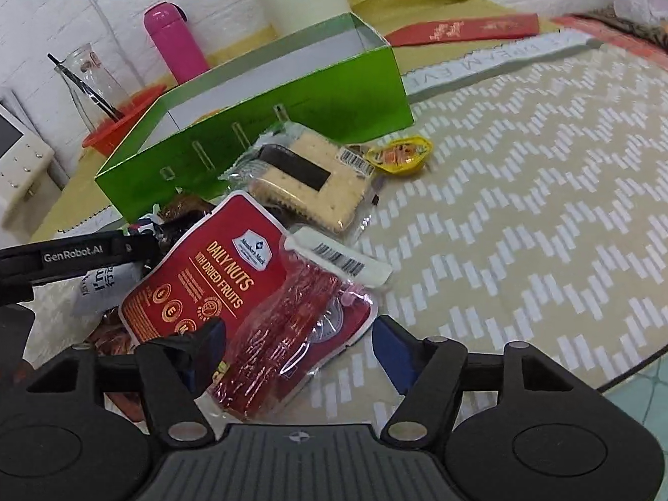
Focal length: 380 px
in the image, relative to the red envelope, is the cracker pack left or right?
Left.
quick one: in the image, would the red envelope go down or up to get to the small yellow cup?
Down.
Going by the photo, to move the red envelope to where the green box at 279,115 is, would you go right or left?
Left.
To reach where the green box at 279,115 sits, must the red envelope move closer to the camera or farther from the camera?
Closer.
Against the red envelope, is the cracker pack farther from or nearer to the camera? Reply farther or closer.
Closer.
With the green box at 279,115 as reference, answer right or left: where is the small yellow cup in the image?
Right.
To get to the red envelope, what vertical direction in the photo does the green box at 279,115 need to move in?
Up.
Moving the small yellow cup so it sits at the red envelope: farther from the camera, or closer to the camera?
Farther.
